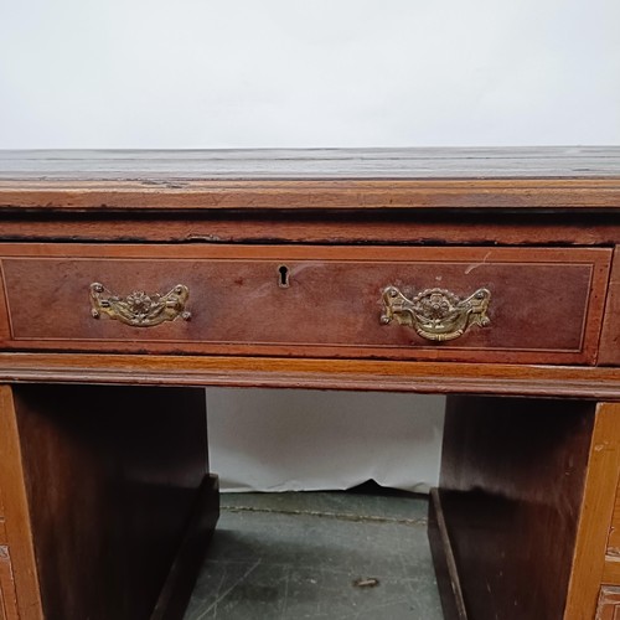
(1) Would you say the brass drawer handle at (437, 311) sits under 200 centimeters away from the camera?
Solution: yep
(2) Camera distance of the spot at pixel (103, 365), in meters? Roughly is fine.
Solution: 0.92 meters
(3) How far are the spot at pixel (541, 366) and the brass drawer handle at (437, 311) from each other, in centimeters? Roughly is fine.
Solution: 12 centimeters
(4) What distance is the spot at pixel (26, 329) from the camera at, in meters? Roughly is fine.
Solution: 0.92 meters
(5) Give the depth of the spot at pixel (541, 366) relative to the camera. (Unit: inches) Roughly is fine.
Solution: 35 inches
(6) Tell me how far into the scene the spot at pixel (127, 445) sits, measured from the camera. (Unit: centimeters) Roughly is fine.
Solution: 115 centimeters
